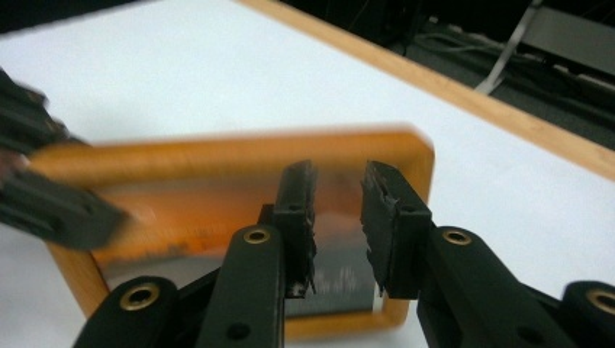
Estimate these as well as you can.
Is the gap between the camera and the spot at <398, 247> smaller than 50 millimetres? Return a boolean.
false
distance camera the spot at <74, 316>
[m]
Somewhere near 0.195 metres.
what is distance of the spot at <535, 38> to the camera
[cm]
135.4 centimetres from the camera.
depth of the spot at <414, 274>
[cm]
Estimated at 7.9 centimetres.
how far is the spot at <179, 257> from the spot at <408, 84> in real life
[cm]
It comes to 35.7 centimetres.
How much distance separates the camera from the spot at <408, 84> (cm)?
Its depth is about 40.4 centimetres.
